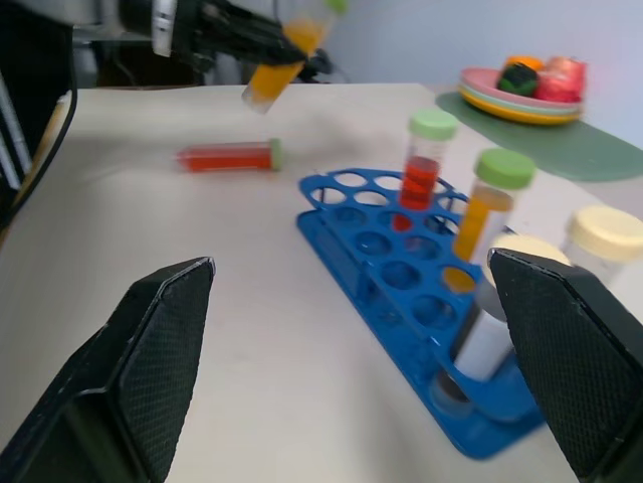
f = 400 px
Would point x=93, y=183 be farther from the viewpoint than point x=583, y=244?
yes
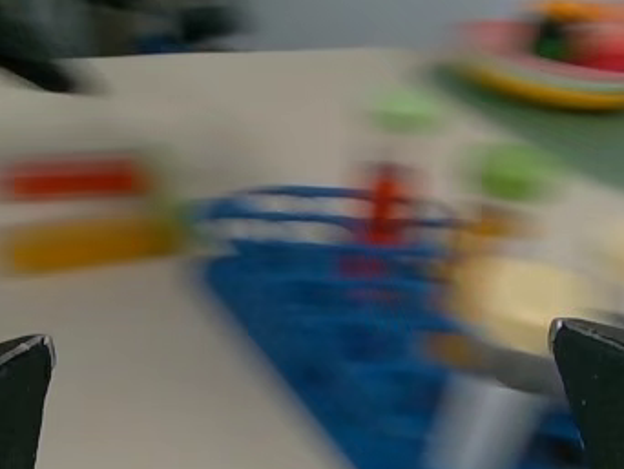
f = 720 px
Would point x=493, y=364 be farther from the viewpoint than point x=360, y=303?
no
